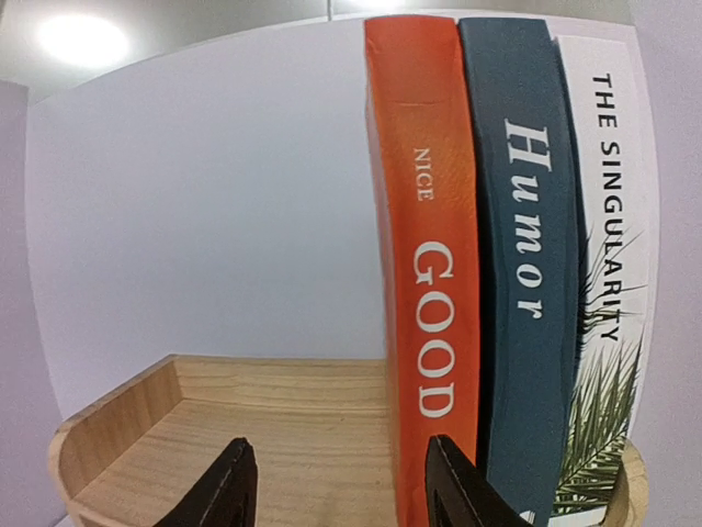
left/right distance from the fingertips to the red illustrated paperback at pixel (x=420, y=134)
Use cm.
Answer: right: 3 cm
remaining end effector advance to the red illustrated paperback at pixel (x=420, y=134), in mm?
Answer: approx. 81 mm
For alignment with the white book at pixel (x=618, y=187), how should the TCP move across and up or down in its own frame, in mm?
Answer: right: 124 mm, up: 59 mm
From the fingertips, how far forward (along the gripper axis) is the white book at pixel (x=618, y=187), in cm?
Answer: approx. 7 cm
